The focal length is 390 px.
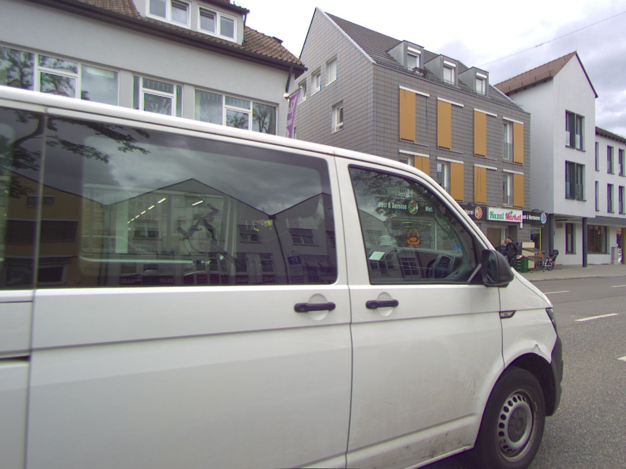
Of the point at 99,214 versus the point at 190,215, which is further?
the point at 190,215

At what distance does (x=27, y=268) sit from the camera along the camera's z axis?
2.61 metres

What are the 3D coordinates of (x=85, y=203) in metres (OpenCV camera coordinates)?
(-0.75, -0.10, 1.29)

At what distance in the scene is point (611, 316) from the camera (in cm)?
733

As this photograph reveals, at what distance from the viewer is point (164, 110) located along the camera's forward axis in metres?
1.34

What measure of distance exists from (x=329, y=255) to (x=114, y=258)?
71.3 inches

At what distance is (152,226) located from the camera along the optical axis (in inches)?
57.0

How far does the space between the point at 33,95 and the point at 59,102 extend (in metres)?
0.07

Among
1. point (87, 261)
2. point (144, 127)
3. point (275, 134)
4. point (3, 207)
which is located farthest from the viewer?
point (87, 261)

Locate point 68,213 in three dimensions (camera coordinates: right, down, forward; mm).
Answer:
(-807, -66, 1286)

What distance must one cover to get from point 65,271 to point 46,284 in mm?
133

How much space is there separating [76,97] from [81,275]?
5.55 ft

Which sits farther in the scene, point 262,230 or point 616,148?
point 616,148

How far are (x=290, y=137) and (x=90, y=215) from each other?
80cm

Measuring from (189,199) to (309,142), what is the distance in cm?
55

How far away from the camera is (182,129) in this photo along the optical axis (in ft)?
5.19

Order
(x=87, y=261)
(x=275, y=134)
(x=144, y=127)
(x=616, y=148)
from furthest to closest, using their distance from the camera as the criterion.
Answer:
(x=616, y=148) > (x=87, y=261) > (x=275, y=134) > (x=144, y=127)

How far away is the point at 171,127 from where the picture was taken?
138 cm

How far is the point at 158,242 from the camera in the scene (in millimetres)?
1407

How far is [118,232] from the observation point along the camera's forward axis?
4.48 ft

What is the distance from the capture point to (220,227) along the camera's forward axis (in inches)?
64.0

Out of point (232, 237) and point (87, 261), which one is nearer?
point (232, 237)

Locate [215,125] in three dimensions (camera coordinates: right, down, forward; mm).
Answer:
(-360, -386, 1432)
